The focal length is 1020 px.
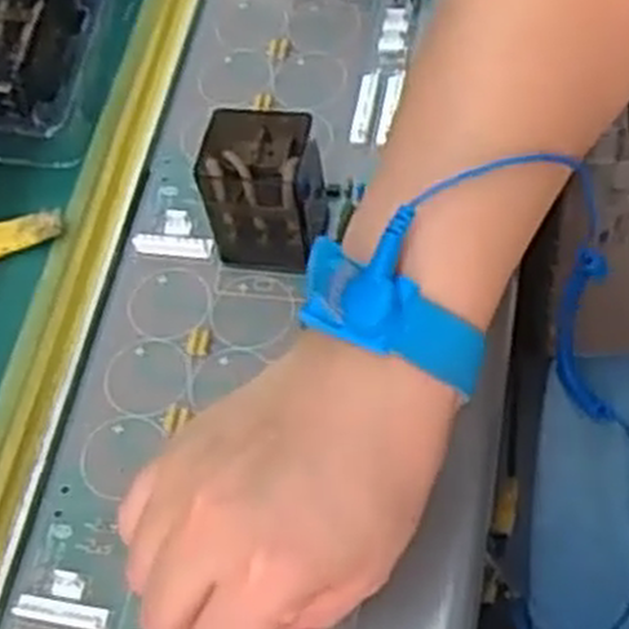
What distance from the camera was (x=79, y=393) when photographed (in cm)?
42.4

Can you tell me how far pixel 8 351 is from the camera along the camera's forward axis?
0.428 metres

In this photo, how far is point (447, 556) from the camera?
13.66 inches

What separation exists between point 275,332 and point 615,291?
1.878 ft

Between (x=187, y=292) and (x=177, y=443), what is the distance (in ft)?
0.464

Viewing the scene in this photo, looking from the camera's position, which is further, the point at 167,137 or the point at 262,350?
the point at 167,137

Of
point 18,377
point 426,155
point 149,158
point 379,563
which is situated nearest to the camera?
point 379,563

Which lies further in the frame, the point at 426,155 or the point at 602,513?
the point at 602,513

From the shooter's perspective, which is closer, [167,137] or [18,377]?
[18,377]

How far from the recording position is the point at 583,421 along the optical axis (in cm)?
53.5

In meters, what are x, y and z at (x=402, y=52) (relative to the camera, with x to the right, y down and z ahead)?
(0.041, -0.124, 0.491)

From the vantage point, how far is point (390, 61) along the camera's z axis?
490 millimetres

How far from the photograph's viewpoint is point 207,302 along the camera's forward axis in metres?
0.439

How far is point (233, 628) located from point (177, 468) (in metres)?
0.050

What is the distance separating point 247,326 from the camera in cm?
42.8

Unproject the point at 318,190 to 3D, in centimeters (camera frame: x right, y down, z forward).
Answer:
(0.2, -5.5, 45.5)

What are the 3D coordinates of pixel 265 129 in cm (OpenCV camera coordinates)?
(-2.0, -7.4, 41.3)

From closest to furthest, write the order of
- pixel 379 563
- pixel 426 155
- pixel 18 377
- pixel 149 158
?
pixel 379 563 → pixel 426 155 → pixel 18 377 → pixel 149 158

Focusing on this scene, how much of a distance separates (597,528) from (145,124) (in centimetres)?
30.3

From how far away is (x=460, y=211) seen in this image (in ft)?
1.009

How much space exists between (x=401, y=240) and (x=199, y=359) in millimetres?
151

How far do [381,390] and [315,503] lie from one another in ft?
0.130

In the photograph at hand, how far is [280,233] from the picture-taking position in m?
0.422
